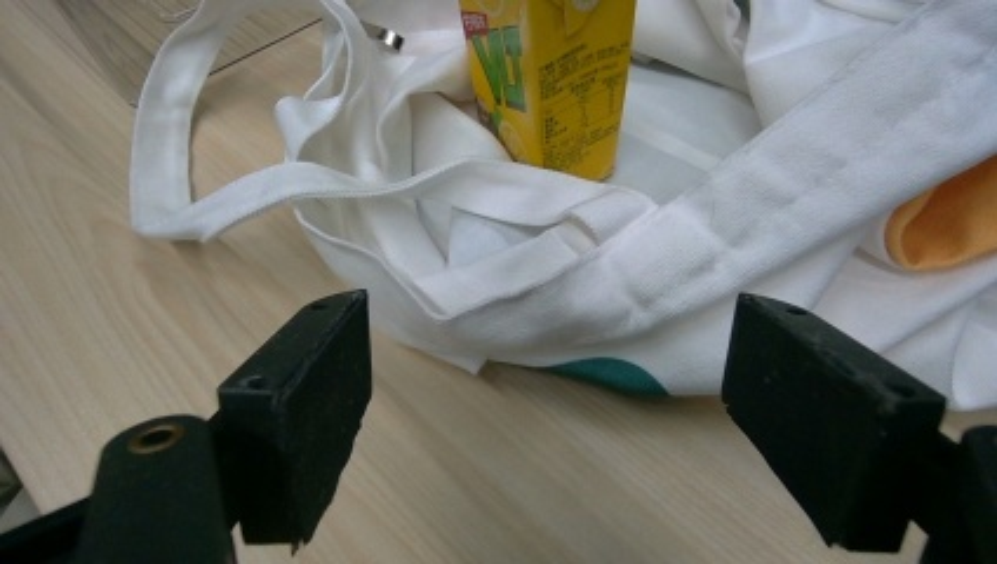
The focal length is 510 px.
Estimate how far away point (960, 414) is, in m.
0.179
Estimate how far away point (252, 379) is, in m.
0.066
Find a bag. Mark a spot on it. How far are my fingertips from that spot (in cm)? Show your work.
Where the fingertips would meet: pixel (538, 311), depth ≈ 11.2 cm
Bag: pixel (807, 113), depth ≈ 15.5 cm
Forward = object depth - fingertip depth = 15.5 - 11.2 = 4.3 cm
Right of the fingertips ≈ 8.6 cm
Down from the fingertips ≈ -5.8 cm
Distance = √(forward² + right² + down²) = √(4.3² + 8.6² + (-5.8)²) = 11.2 cm
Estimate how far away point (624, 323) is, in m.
0.161
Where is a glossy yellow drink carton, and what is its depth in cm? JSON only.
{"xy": [549, 45], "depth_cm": 16.7}
